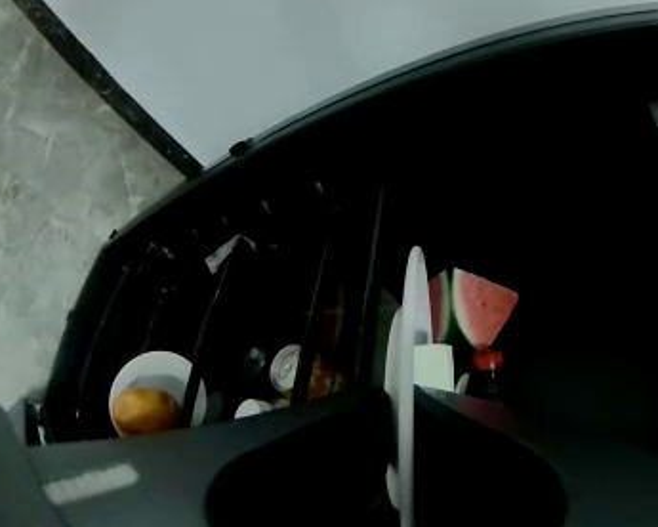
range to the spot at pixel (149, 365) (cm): 40
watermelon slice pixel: (483, 304)
